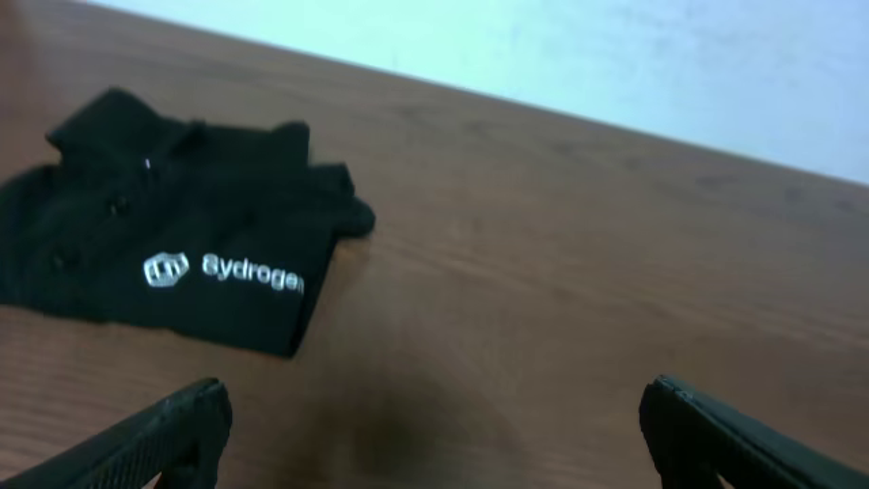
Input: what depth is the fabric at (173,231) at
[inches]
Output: 10.7 inches
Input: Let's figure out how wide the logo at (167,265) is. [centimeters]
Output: 2.3 centimeters
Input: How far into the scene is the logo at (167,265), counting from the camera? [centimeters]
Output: 25.2 centimeters
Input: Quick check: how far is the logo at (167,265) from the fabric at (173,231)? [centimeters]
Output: 2.9 centimeters
